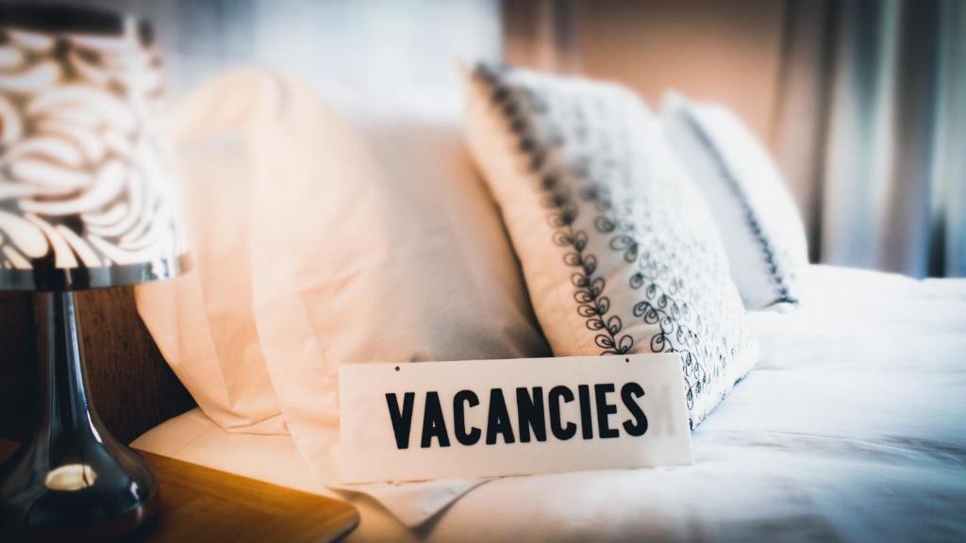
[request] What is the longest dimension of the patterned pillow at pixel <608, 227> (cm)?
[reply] 42 cm
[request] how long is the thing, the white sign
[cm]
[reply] 31 cm
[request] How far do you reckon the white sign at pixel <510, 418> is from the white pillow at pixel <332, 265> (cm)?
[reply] 22 cm
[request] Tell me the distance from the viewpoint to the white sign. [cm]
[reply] 75 cm
